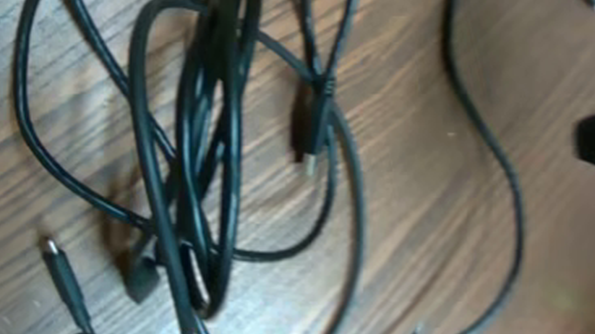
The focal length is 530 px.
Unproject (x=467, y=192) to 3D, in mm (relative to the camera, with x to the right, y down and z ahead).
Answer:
(101, 15, 321)

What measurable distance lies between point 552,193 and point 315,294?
0.18m

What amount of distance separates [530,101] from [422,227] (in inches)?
4.29

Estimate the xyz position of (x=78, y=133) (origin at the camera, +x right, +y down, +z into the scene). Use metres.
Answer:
(-0.089, -0.013, 0.208)

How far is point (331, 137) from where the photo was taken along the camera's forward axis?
0.27 meters

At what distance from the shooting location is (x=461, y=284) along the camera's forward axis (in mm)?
329

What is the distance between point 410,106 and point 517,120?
8.6cm

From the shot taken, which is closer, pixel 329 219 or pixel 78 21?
pixel 78 21

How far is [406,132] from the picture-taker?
0.29 meters

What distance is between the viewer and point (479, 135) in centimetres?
31.9

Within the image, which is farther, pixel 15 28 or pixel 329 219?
pixel 329 219

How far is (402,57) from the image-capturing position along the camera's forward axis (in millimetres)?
283

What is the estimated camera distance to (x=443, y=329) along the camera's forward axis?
0.33m

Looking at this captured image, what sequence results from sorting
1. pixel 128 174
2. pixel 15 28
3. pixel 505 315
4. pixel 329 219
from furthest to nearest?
pixel 505 315, pixel 329 219, pixel 128 174, pixel 15 28

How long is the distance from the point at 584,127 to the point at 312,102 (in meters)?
0.12

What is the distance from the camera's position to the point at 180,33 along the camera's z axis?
22.4 centimetres

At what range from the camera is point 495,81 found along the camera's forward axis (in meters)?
0.32

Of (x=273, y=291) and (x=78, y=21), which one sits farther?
(x=273, y=291)

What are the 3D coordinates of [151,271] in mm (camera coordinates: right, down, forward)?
(-64, 46, 226)

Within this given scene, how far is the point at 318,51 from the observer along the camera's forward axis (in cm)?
25.8

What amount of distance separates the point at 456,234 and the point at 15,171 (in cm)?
24.2

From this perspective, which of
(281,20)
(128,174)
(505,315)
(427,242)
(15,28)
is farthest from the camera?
(505,315)
